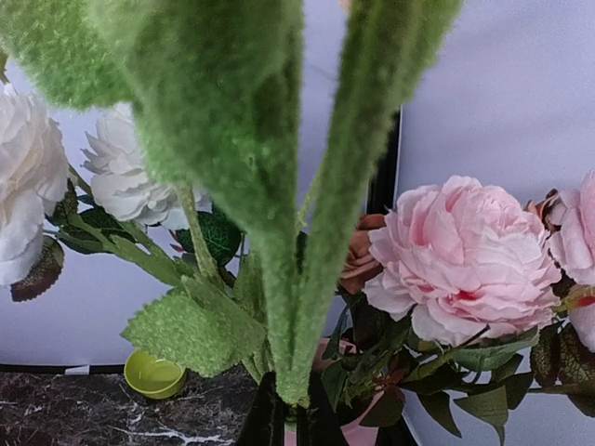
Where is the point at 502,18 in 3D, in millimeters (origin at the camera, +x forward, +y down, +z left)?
(186, -172, -179)

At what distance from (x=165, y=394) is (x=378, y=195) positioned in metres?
0.45

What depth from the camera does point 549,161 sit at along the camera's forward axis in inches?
7.17

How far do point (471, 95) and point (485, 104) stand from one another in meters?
0.02

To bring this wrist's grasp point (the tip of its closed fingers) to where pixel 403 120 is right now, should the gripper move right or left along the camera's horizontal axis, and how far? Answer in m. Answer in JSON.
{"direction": "right", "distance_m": 0.151}

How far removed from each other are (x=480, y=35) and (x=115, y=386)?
2.358 feet

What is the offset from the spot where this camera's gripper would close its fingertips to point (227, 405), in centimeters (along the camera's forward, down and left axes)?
(35.8, 24.3, 10.0)

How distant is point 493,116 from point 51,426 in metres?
0.76

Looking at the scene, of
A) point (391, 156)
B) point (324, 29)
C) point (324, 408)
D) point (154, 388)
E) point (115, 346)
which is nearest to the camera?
point (324, 408)

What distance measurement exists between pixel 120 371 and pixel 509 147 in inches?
26.82

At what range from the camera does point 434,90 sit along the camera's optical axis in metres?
0.31

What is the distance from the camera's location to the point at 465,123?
0.896ft

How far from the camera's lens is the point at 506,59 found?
0.656 ft

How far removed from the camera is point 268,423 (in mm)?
64

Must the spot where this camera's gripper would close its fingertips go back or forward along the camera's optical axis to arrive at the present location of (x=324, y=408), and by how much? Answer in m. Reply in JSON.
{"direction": "back", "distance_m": 0.024}

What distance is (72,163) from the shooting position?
1.148ft

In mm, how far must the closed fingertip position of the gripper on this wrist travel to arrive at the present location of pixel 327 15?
399

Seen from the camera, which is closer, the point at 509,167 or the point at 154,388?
the point at 509,167

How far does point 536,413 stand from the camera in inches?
7.47

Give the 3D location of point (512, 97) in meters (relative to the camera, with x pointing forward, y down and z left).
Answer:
(0.205, -0.105, -0.186)

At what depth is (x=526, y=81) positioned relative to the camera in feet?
0.61

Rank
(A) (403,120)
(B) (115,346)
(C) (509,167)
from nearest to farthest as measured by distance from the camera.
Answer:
(C) (509,167) → (A) (403,120) → (B) (115,346)

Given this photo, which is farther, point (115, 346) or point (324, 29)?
point (115, 346)

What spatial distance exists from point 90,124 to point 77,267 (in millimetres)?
223

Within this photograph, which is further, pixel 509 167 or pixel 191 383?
pixel 191 383

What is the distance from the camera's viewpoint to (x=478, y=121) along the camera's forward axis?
255 mm

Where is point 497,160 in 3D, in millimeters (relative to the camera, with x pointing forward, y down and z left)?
(240, -57, -188)
